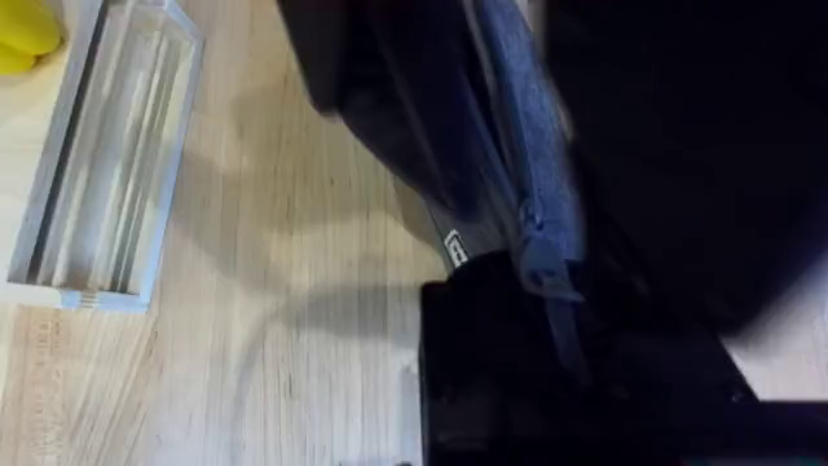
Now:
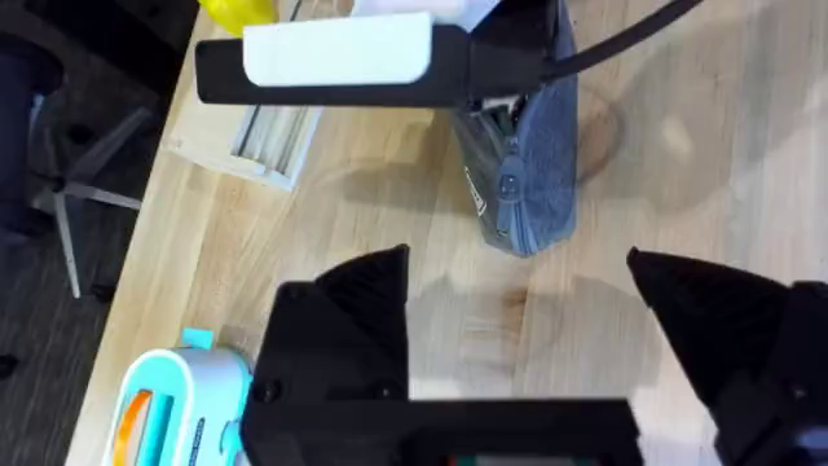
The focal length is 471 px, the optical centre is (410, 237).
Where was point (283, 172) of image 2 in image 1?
[125, 289]
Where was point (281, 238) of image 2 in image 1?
[140, 395]
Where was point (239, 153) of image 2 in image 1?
[30, 276]
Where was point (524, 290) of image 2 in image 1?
hidden
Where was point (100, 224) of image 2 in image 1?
out of view
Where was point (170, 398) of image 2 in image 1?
out of view
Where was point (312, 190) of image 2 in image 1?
[181, 306]
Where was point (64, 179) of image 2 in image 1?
out of view
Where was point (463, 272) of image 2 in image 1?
hidden
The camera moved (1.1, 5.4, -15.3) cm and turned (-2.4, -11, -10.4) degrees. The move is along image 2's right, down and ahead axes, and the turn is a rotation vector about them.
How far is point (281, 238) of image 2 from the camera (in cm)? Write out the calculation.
Same point in image 1: (140, 395)
Lens distortion: small
With the camera's turn undone = (140, 395) rotated by (2.4, 11, 10.4) degrees = (232, 322)
Disparity in y = 322 − 238 = 84 px
Pixels from centre = 322 − 237 = 85 px
Depth = (focal length × move down − pixels from centre × move ahead) ÷ disparity = (471 × 5.4 − 85 × (-15.3)) ÷ 84 = (2543.4 − (-1300.5)) ÷ 84 = 3843.9 ÷ 84 = 45.8 cm
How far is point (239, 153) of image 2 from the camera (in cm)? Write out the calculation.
Same point in image 1: (30, 276)
Lens distortion: small
With the camera's turn undone = (30, 276) rotated by (2.4, 11, 10.4) degrees = (161, 199)
Disparity in x = 161 − 239 = -78 px
Pixels from centre = 161 − 410 = -249 px
Depth = (focal length × move right − pixels from centre × move ahead) ÷ disparity = (471 × 1.1 − (-249) × (-15.3)) ÷ (-78) = (518.1 − 3809.7) ÷ (-78) = -3291.6 ÷ (-78) = 42.2 cm
